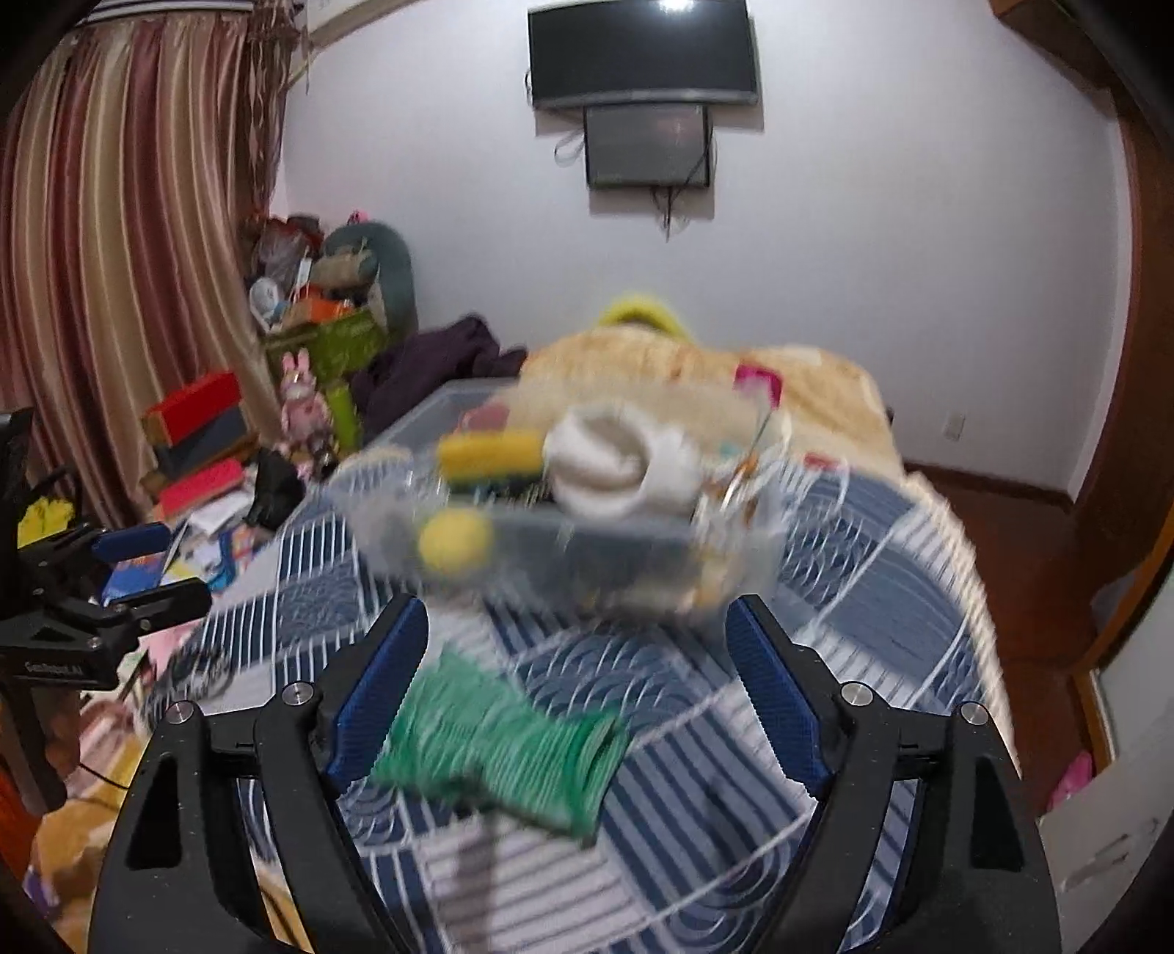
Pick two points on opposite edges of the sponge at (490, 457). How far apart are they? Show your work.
Real size ≈ 2.9 cm
Endpoints: (489, 432), (492, 478)
Size in the image = √((492 - 489)² + (478 - 432)²) = 46 px
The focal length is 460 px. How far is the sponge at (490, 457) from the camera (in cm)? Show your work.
Depth = focal length × real size / size in the image = 460 × 2.9 / 46 = 29.0 cm
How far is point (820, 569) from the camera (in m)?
0.230
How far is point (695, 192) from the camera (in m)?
1.193
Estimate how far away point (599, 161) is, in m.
1.157
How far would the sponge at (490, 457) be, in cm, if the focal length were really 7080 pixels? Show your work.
Depth = focal length × real size / size in the image = 7080 × 2.9 / 46 = 446.3 cm
